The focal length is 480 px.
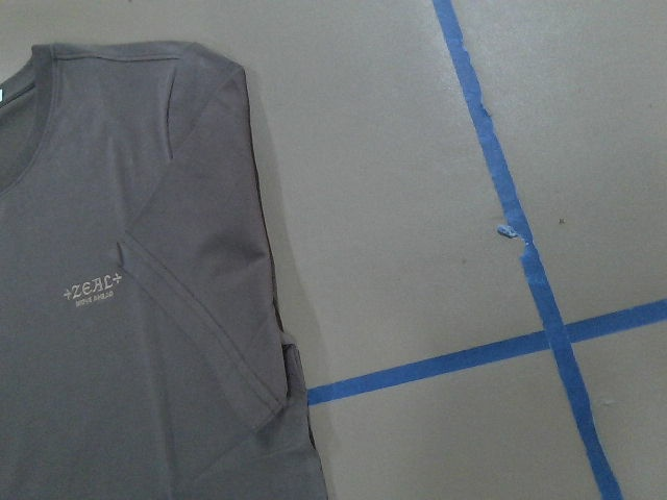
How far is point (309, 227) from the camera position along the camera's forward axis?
0.306 m

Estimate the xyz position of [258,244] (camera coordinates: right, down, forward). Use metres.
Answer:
(-0.048, -0.003, 0.307)

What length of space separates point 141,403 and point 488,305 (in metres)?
0.237

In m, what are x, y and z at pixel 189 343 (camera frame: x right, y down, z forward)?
(-0.097, 0.063, 0.321)

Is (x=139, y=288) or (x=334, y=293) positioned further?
(x=139, y=288)

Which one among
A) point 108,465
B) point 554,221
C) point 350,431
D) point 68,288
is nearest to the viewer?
point 554,221

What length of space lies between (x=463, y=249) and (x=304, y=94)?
5.72 inches

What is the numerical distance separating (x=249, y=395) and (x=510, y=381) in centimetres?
14.8

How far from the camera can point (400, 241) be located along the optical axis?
0.937 ft

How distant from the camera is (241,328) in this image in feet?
0.981

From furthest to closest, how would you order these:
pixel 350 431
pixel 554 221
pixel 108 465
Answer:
1. pixel 108 465
2. pixel 350 431
3. pixel 554 221

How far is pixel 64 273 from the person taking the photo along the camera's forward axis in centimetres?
36.4

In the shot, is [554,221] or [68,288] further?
[68,288]

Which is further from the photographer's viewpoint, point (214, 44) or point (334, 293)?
point (214, 44)

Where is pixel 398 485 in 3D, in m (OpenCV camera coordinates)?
(0.036, 0.133, 0.270)

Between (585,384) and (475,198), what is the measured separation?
113 millimetres

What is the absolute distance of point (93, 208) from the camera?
1.190 feet

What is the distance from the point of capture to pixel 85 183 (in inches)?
14.50

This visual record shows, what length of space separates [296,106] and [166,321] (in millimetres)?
170

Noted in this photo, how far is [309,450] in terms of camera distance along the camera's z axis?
11.24 inches

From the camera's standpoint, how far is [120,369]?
33.7 cm

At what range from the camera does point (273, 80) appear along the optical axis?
327mm

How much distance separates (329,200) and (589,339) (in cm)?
16.5
